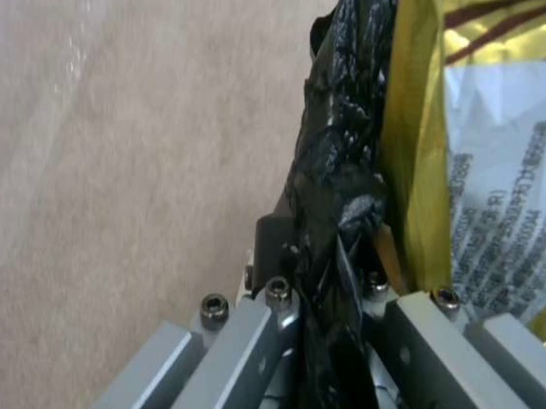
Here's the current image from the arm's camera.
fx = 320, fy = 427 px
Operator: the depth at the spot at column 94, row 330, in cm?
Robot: approximately 36.4 cm
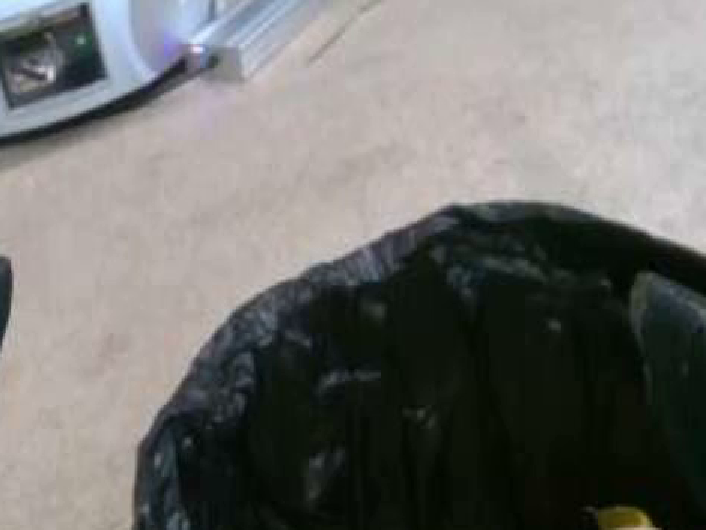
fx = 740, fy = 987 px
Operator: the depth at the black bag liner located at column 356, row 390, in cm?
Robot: approximately 35.3 cm
